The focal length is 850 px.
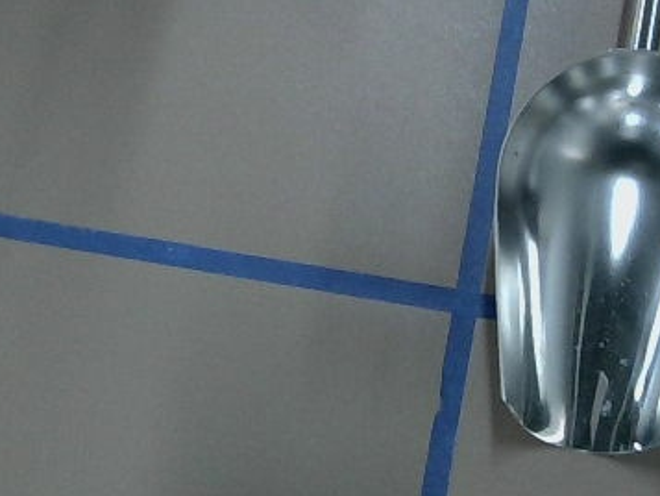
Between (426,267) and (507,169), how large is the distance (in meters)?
0.054

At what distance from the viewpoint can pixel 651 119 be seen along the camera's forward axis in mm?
299

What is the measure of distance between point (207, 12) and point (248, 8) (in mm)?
18

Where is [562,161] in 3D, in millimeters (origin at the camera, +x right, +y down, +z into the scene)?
(85, -32, 307)

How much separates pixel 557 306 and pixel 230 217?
0.451 feet

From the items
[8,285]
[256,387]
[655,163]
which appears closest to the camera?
[655,163]

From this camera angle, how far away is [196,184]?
362 mm

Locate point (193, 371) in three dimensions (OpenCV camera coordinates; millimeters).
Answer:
(-54, 49, 344)

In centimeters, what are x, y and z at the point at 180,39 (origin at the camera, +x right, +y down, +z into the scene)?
(-6.4, -8.9, 37.8)

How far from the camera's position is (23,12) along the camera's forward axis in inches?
15.39

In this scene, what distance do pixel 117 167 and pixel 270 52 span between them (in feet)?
0.264

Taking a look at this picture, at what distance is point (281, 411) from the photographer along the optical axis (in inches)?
13.23

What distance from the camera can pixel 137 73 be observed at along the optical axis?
377 millimetres

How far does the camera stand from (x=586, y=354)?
30.5cm

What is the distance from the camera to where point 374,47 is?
0.366 m

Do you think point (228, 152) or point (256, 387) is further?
point (228, 152)

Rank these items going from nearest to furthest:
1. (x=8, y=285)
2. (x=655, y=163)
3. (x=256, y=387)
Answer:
1. (x=655, y=163)
2. (x=256, y=387)
3. (x=8, y=285)

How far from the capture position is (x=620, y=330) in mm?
303

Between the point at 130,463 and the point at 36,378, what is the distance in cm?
5.2

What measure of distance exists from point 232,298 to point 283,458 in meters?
0.067

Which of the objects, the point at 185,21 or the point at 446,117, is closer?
the point at 446,117

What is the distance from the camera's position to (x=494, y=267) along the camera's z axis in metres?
0.338

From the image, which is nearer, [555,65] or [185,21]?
[555,65]
